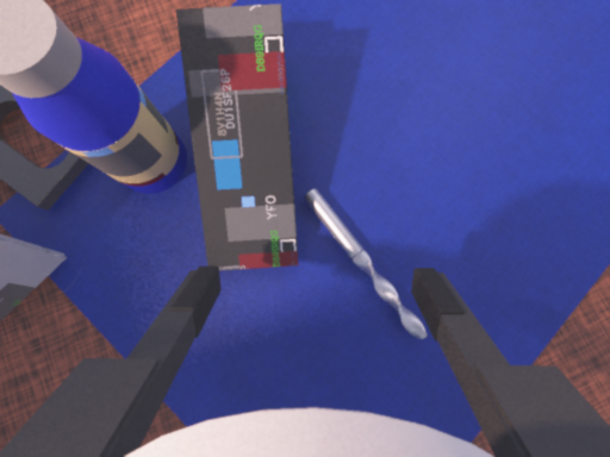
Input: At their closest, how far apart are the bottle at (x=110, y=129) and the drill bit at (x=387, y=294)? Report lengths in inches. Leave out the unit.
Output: 3
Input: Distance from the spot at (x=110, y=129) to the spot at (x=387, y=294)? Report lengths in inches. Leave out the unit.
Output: 6
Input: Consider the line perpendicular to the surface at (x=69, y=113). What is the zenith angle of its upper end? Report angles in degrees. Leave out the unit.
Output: 68
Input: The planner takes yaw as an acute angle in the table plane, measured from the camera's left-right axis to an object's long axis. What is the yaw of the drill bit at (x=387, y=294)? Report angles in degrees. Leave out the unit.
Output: 53
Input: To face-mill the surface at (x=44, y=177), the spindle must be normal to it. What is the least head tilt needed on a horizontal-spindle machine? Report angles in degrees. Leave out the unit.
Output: 90
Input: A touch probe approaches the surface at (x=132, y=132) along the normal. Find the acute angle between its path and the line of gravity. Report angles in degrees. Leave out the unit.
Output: 90
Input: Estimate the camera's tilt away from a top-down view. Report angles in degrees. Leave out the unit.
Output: 11
